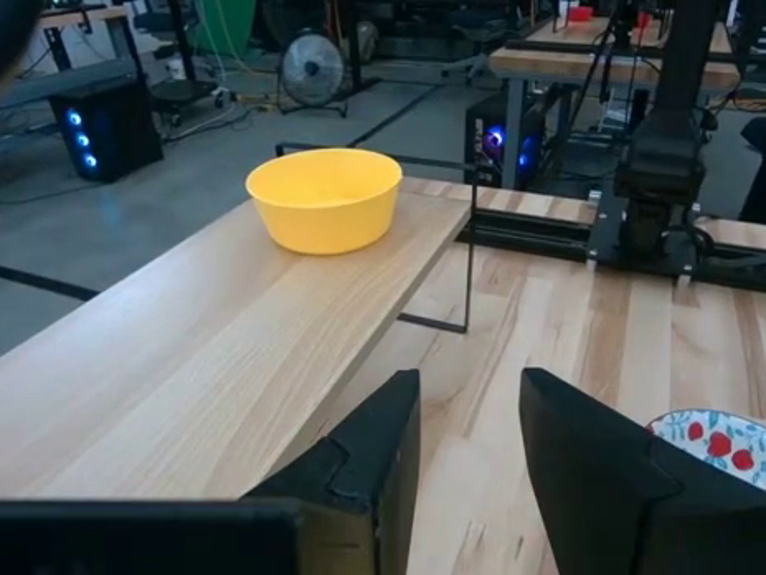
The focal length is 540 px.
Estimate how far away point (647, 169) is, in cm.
57.4
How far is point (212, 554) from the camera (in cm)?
3.6
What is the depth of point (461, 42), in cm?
509.0
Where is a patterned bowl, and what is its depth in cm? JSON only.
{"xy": [728, 440], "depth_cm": 38.7}
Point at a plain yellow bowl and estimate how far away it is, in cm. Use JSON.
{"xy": [321, 190], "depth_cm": 43.6}
